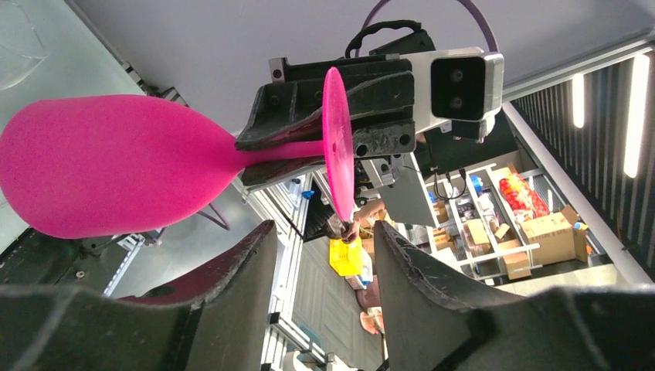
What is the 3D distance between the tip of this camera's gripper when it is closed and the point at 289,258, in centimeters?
85.0

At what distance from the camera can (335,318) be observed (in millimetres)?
3074

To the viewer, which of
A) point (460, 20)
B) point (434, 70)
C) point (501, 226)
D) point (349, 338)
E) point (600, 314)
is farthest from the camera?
point (501, 226)

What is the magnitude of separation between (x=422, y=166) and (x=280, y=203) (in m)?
0.440

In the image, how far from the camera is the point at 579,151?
3.770 m

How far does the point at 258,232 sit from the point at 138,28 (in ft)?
2.371

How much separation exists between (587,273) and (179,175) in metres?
4.586

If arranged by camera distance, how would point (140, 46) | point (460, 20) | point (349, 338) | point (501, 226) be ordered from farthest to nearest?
point (501, 226) > point (349, 338) > point (140, 46) > point (460, 20)

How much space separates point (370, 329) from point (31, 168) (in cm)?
391.5

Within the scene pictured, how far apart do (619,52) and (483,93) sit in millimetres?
623

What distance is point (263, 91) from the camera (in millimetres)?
215

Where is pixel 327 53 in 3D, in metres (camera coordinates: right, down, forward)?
(-0.006, -0.270, 0.675)

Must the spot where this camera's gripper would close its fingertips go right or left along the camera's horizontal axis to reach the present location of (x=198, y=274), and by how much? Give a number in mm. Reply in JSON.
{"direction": "left", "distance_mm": 32}

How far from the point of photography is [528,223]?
383.4 cm

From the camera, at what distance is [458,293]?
6.8 centimetres

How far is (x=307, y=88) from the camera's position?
21.7cm

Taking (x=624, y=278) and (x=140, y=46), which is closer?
(x=140, y=46)

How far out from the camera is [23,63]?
27.4 cm

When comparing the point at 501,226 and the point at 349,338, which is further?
the point at 501,226

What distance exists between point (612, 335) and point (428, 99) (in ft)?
0.746

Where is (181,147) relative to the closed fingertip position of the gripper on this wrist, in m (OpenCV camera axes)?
(-0.070, -0.037, 0.013)

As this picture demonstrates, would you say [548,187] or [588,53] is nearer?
[588,53]

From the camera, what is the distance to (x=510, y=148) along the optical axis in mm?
824

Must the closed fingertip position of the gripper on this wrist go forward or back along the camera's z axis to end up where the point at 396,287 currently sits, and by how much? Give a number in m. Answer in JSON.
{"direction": "back", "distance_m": 0.052}

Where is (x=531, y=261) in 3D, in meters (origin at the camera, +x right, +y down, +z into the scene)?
(2.311, 0.864, 3.787)

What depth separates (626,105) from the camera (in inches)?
113.23

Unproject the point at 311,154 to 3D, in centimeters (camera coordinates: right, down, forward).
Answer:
(-0.9, -1.6, 17.0)
